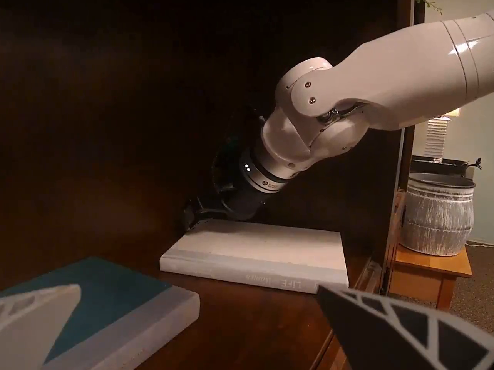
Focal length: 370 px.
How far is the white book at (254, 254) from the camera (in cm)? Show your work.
True size ~ 23.7 cm
Edge pixels: (173, 245), (346, 265)
Size in pixels = sqrt((346 - 173)**2 + (265 - 245)**2) = 174 px
Depth = focal length * true size / size in pixels = 370 * 23.7 / 174 = 50.4 cm
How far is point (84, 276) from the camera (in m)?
0.410
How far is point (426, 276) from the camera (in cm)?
127.7
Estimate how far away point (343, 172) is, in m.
0.587
